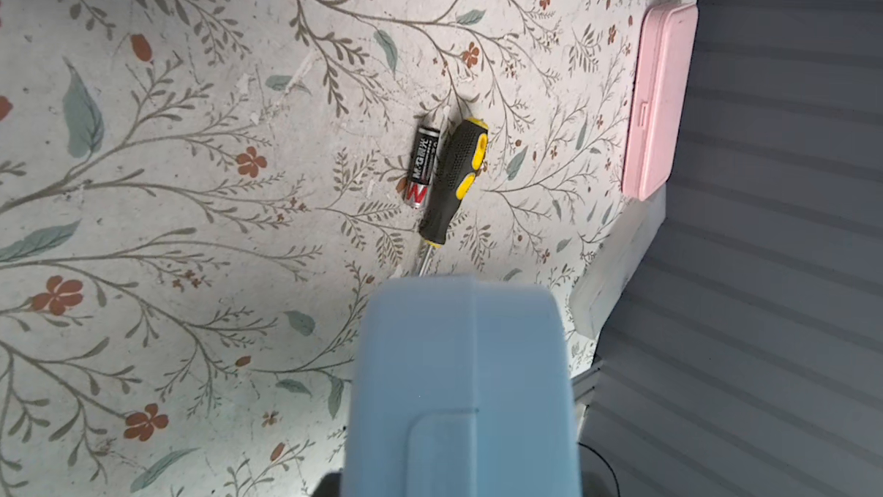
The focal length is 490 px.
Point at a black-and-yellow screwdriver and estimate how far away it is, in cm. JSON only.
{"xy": [466, 150], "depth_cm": 30.9}
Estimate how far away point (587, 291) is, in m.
0.560
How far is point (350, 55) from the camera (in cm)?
25.1
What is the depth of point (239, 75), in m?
0.212
